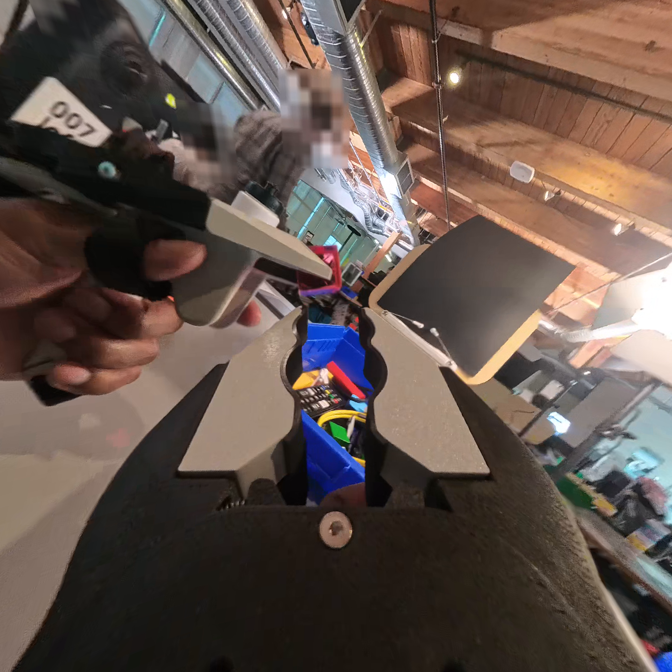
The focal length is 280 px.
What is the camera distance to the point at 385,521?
0.170ft

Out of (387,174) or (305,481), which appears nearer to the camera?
(305,481)

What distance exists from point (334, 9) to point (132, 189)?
3.203 m

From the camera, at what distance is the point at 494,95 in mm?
2987

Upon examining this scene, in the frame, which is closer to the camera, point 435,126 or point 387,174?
point 435,126

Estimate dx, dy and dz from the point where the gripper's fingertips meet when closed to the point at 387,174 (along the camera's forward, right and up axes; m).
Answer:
(4.154, 0.795, 2.448)

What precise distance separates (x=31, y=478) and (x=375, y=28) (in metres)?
4.771

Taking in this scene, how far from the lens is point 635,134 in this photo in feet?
7.947

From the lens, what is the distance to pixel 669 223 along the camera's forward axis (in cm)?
253.7

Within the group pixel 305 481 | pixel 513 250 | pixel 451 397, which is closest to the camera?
pixel 451 397

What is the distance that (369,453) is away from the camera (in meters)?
0.078

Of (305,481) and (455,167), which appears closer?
(305,481)

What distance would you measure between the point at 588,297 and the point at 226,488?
20.405 feet

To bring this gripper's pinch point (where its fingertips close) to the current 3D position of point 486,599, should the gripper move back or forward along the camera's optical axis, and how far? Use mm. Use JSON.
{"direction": "back", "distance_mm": 110}

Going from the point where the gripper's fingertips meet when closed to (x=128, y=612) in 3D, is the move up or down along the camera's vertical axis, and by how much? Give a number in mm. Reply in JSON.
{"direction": "down", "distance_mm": 55}

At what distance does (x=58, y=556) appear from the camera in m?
0.133

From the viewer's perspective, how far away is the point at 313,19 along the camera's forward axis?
242.4 centimetres

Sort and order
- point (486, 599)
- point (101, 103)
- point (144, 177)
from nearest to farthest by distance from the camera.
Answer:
1. point (486, 599)
2. point (144, 177)
3. point (101, 103)

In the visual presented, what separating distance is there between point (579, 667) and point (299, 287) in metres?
0.146

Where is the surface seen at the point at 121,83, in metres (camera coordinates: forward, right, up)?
(0.154, -0.117, 0.138)

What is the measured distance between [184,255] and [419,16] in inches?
138.41

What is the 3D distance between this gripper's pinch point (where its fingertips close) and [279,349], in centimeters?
5.8

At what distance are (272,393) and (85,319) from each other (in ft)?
0.407

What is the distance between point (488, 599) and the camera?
0.043 m

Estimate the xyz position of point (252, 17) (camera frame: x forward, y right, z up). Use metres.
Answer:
(3.718, -1.105, 4.197)

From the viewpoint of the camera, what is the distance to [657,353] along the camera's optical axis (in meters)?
0.558

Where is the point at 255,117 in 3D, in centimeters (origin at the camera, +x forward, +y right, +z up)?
(55.3, -15.8, 42.8)
